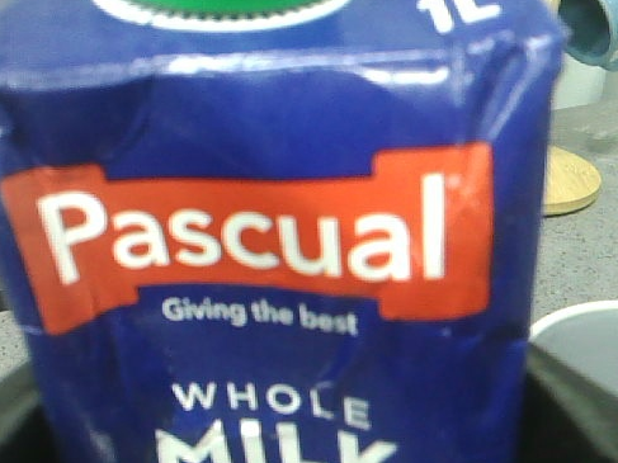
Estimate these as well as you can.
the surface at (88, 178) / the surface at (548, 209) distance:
0.423 metres
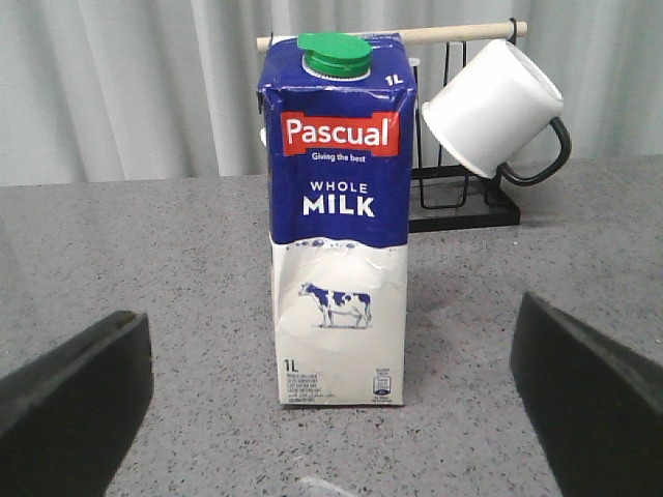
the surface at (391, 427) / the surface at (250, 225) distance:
0.286 metres
